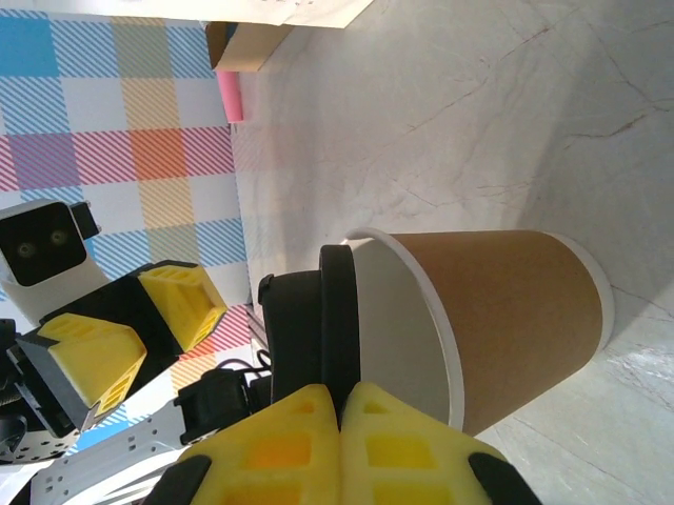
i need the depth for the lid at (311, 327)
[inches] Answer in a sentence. Measured from the camera, the lid at (311, 327) is 4.2 inches away.
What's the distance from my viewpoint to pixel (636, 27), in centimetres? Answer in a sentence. Pixel (636, 27) appears at a camera distance of 13.9 centimetres.
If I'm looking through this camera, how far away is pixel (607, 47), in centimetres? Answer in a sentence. Pixel (607, 47) is at a depth of 14.8 centimetres.
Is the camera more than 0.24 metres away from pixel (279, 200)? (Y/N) Y
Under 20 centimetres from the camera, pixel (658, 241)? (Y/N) Y
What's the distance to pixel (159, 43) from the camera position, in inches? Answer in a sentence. The z-distance from the camera to pixel (159, 43) is 28.5 inches.
